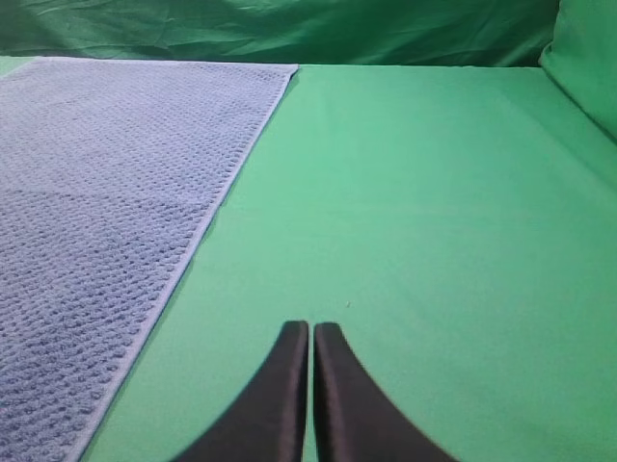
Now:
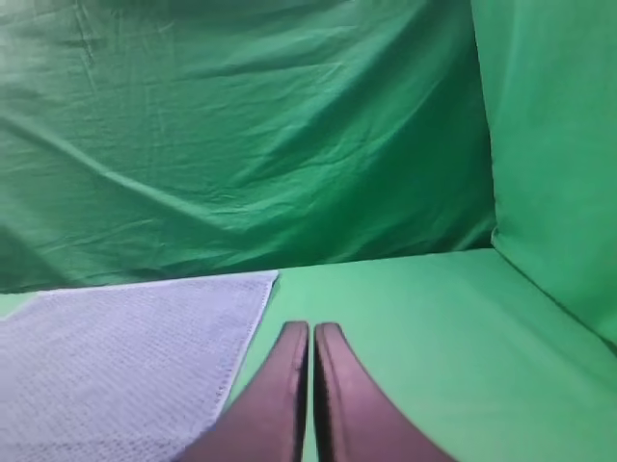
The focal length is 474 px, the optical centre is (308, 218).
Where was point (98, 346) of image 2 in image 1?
[102, 113]
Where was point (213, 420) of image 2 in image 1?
[222, 192]
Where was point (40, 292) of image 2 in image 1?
[37, 56]
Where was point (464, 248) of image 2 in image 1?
[508, 65]
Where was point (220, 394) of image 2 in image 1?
[229, 170]
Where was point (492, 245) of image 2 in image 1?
[539, 65]
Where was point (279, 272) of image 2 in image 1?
[298, 67]
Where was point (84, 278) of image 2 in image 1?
[85, 48]
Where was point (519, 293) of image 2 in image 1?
[561, 113]
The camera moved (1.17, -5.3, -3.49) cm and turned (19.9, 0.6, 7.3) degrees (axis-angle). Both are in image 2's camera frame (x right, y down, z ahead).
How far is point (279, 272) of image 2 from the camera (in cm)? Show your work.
In image 1: (298, 67)
Lens distortion: small
Without the rotation = (298, 67) rotated by (-19.9, -0.6, -7.3) degrees = (286, 239)
Disparity in y = 239 - 272 = -33 px
Pixels from centre = 239 - 218 = 21 px
Depth = (focal length * move down - pixels from centre * move ahead) / disparity = (474 * (-5.3) - 21 * (-3.49)) / (-33) = (-2512.2 - (-73.29)) / (-33) = -2438.91 / (-33) = 73.9 cm
